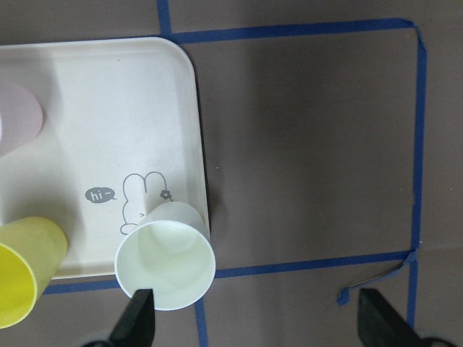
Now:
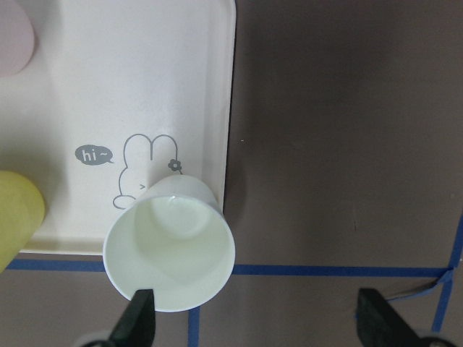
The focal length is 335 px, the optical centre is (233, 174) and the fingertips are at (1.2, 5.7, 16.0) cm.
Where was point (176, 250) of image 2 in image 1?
[176, 262]
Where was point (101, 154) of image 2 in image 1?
[106, 193]
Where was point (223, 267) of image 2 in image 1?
[210, 272]
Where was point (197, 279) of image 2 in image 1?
[191, 283]
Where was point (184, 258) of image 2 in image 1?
[181, 268]
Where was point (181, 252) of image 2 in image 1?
[179, 263]
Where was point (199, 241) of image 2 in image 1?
[193, 253]
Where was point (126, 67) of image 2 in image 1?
[116, 123]
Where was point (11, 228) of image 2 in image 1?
[44, 260]
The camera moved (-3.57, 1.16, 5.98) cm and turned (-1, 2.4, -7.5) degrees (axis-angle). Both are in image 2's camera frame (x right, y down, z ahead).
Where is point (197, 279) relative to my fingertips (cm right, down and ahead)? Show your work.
Same point in image 1: (191, 283)
Lens distortion: small
Corrected for the turn = (191, 283) rotated by (1, -2.4, 7.5) degrees = (163, 270)
Shift in x = 163 - 197 = -34 px
Pixels from centre = 163 - 233 = -70 px
Depth = (focal length * move right - pixels from centre * move ahead) / shift = (335 * (-3.57) - (-70) * 5.98) / (-34) = (-1195.95 - (-418.6)) / (-34) = -777.35 / (-34) = 22.9 cm
Right of the camera = (x - centre x) * depth / focal length = (197 - 233) * 22.9 / 335 = -2.5 cm
Down from the camera = (y - centre y) * depth / focal length = (279 - 174) * 22.9 / 335 = 7.2 cm
Offset = (right, down, depth) - fingertips = (-2.5, 7.2, 22.9) - (1.2, 5.7, 16.0) = (-3.7, 1.5, 6.9) cm
Would closing now pinch that exact spot? no
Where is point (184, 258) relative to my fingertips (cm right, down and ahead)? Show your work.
Same point in image 1: (181, 268)
Lens distortion: small
Corrected for the turn = (181, 268) rotated by (1, -2.4, 7.5) degrees = (155, 254)
Shift in x = 155 - 184 = -29 px
Pixels from centre = 155 - 233 = -78 px
Depth = (focal length * move right - pixels from centre * move ahead) / shift = (335 * (-3.57) - (-78) * 5.98) / (-29) = (-1195.95 - (-466.44)) / (-29) = -729.51 / (-29) = 25.2 cm
Right of the camera = (x - centre x) * depth / focal length = (184 - 233) * 25.2 / 335 = -3.7 cm
Down from the camera = (y - centre y) * depth / focal length = (258 - 174) * 25.2 / 335 = 6.3 cm
Offset = (right, down, depth) - fingertips = (-3.7, 6.3, 25.2) - (1.2, 5.7, 16.0) = (-4.9, 0.6, 9.2) cm
Would closing now pinch that exact spot? no
